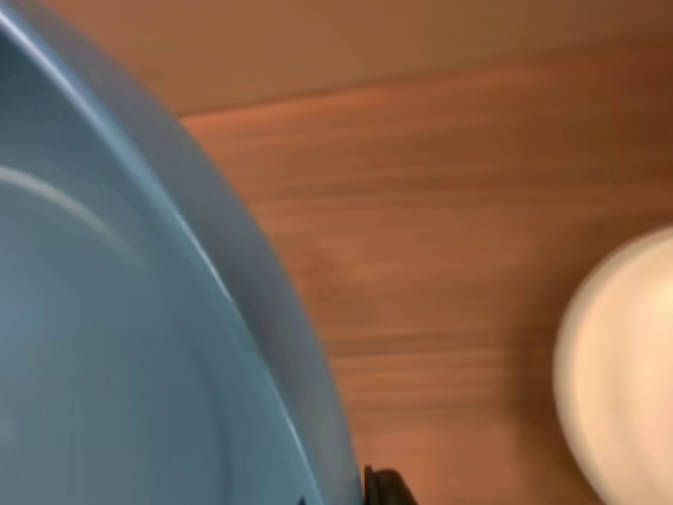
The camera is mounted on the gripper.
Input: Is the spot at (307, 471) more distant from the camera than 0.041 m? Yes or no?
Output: Yes.
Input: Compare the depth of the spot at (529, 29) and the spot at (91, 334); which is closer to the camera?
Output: The spot at (91, 334).
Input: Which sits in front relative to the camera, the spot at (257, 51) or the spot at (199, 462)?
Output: The spot at (199, 462).
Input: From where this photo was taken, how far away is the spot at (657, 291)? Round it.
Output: Roughly 0.36 m.
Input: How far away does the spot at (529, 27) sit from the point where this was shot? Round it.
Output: Roughly 0.46 m.
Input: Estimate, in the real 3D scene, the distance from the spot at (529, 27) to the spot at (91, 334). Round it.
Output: Roughly 0.44 m.
